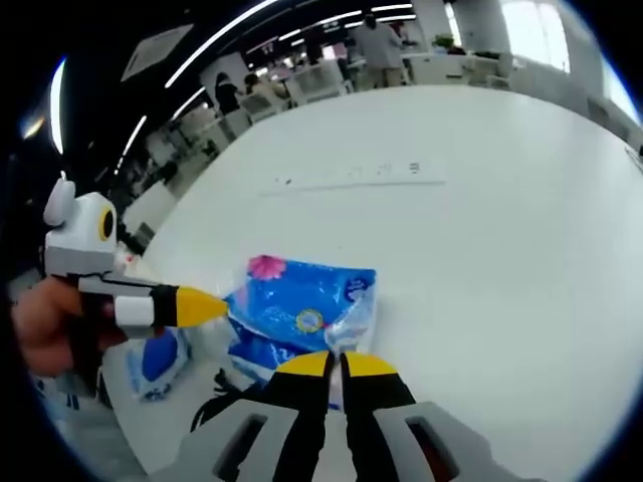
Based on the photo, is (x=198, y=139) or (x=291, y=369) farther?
(x=198, y=139)

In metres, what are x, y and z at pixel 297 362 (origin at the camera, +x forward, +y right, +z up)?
(0.093, -0.016, -0.054)

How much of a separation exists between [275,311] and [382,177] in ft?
0.702

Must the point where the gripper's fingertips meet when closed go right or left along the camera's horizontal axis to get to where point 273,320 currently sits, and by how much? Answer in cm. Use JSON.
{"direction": "left", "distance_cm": 5.5}

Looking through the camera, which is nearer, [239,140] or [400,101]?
[400,101]

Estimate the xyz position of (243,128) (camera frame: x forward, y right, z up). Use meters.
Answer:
(2.538, -1.259, 1.787)

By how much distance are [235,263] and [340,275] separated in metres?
0.174

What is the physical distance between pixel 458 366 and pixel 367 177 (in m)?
0.248

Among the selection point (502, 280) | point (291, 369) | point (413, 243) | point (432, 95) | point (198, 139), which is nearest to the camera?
point (291, 369)

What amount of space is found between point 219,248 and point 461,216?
1.087 feet

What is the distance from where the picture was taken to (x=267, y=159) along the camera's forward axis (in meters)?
0.456

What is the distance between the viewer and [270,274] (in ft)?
0.596

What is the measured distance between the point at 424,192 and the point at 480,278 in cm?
12.3

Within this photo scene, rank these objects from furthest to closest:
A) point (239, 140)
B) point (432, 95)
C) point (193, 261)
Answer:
point (239, 140), point (432, 95), point (193, 261)

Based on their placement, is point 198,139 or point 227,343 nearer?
point 227,343

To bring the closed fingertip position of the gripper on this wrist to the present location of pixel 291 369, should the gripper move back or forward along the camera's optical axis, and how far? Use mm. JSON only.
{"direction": "back", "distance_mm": 41}

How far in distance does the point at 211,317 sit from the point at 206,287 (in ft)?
0.470

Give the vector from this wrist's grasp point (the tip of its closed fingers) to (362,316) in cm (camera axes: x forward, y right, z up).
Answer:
(-0.4, 0.8, 1.6)

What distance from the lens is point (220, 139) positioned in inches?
116.75

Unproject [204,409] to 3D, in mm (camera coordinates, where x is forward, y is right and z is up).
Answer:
(144, -129, -161)

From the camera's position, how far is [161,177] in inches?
123.14

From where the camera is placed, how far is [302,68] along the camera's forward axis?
154.3 cm

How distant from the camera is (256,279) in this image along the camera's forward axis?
180mm

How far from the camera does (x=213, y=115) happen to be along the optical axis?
317.3 cm

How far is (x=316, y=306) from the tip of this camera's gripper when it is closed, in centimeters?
3.5

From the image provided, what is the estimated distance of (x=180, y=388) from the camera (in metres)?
0.174

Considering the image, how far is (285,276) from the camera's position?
0.583 feet
